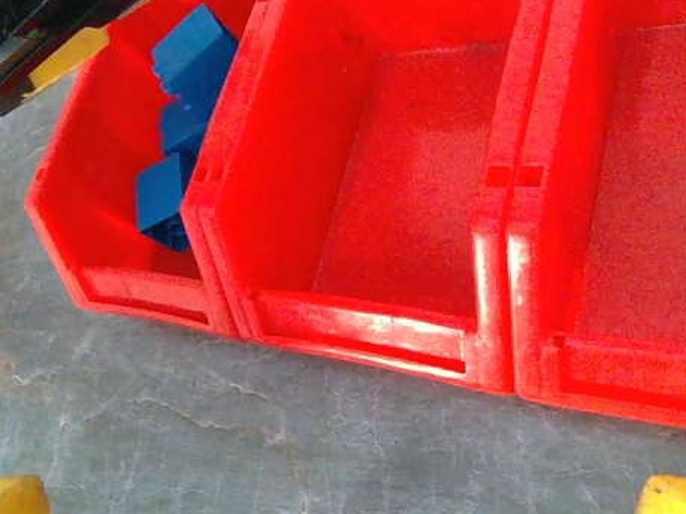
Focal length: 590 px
- Gust hitting the red tray at 661,221 on its outward-facing side: would it move right or left in the photo? Return JSON.
- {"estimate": "left"}
- Suppose the robot wants the red tray at 661,221 dead centre in its view. Should it rotate the camera right or left? Return JSON.
- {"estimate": "right"}
